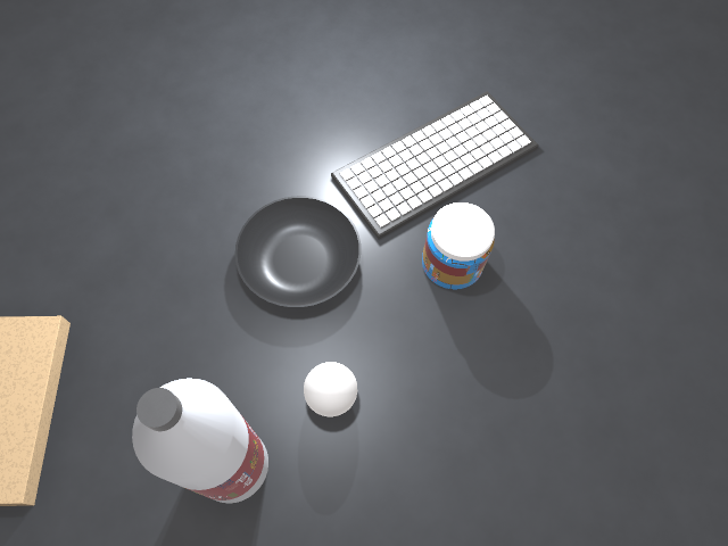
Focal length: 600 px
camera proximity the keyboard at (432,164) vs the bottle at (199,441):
The bottle.
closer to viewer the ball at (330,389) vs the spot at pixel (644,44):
The ball at (330,389).
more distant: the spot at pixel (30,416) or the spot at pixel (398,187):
The spot at pixel (398,187).
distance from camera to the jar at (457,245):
0.75 metres.
